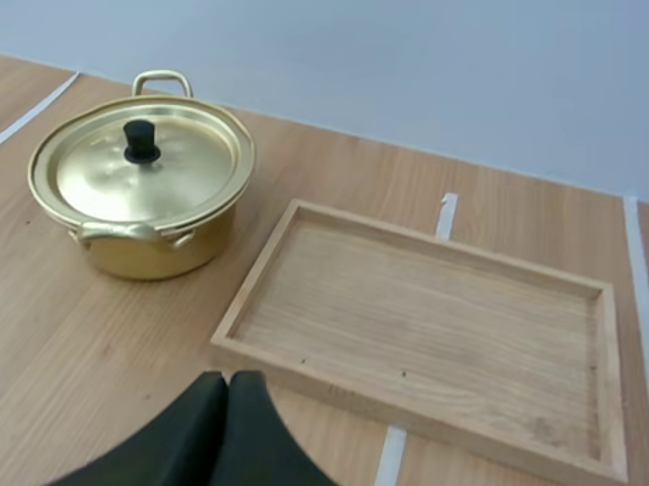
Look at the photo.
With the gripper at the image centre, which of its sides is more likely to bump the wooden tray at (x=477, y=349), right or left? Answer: Right
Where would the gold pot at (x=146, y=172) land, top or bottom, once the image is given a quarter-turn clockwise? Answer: Top
